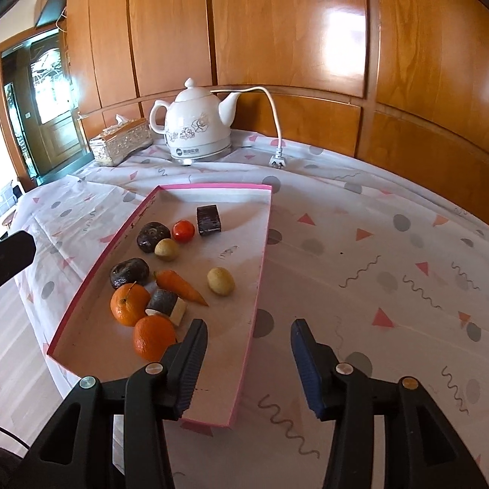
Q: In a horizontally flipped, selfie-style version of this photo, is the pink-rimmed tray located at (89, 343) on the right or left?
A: Right
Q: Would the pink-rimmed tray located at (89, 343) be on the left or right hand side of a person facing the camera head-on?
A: Right
